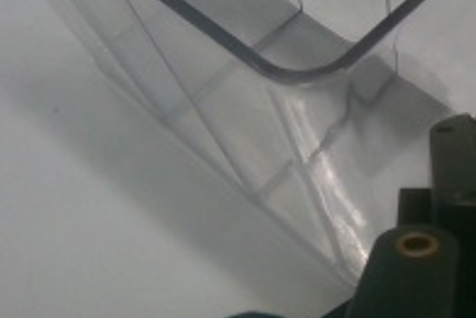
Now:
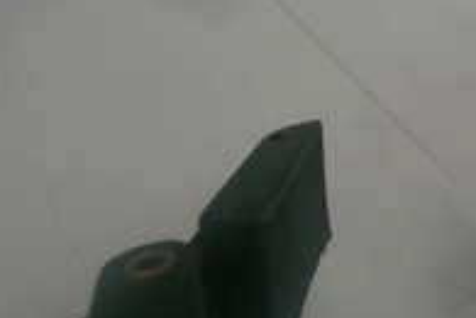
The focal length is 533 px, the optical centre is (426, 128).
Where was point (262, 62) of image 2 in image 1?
out of view
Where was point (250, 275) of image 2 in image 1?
on the gripper
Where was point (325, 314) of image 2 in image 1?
out of view
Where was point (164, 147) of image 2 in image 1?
out of view
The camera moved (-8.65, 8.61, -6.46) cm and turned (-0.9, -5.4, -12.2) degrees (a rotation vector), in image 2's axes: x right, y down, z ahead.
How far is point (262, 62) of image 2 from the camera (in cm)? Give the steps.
Match in image 1: out of view, so can't triangulate
Estimated depth ≈ 17.7 cm
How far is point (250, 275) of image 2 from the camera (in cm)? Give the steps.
Match in image 1: it moves with the camera, so can't triangulate
Estimated depth ≈ 6.9 cm
